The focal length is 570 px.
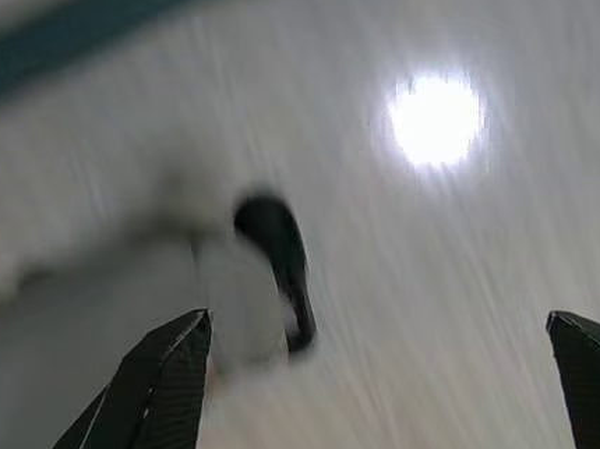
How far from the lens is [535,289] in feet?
2.014

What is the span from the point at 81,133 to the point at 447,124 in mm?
385

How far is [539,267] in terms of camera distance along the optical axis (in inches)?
24.02

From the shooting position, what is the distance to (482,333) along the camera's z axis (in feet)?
2.046

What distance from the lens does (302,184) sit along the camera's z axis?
1.998 ft

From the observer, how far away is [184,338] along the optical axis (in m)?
0.097

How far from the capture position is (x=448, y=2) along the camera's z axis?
59.6 centimetres

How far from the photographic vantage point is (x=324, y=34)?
0.592 meters

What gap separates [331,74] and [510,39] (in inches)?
7.56

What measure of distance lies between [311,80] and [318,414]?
0.370m

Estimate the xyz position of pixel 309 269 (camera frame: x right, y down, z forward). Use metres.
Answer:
(0.010, 0.050, 0.623)

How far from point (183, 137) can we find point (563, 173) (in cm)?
40.6

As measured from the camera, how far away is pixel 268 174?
608mm

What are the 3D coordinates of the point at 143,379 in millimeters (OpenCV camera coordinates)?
(-22, 22, 81)

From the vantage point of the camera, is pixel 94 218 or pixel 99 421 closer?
pixel 99 421

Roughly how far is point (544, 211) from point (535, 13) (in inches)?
8.18

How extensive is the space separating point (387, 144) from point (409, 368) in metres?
0.253

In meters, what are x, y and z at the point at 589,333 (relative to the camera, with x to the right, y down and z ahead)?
(0.048, 0.018, 0.090)

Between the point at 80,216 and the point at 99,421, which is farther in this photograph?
the point at 80,216

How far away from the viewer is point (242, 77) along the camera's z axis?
598mm
